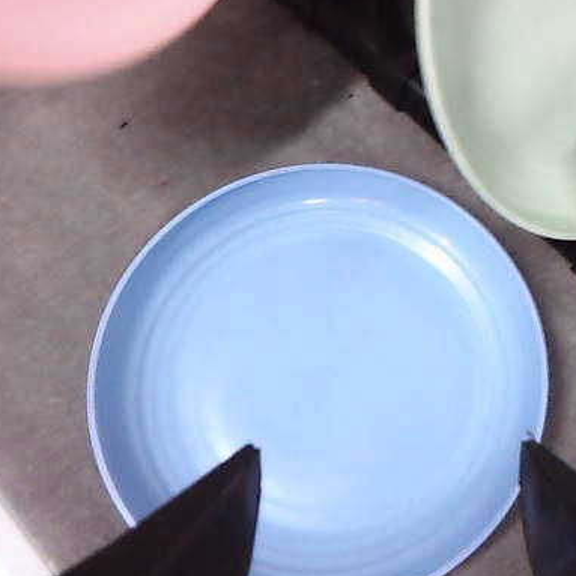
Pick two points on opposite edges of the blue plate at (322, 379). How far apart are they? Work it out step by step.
True span ≈ 19.8 cm
Edge pixels: (137, 256), (505, 514)
Span in the image = √((505 − 137)² + (514 − 256)²) = 449 px
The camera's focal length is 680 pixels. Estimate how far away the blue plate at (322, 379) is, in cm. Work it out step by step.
Distance from the camera = focal length × true span / span in the image = 680 × 19.8 / 449 = 30.0 cm
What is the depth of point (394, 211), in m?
0.334
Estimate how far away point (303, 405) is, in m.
0.313
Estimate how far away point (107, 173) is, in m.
0.355
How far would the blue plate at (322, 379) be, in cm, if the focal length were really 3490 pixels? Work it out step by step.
Distance from the camera = focal length × true span / span in the image = 3490 × 19.8 / 449 = 153.9 cm
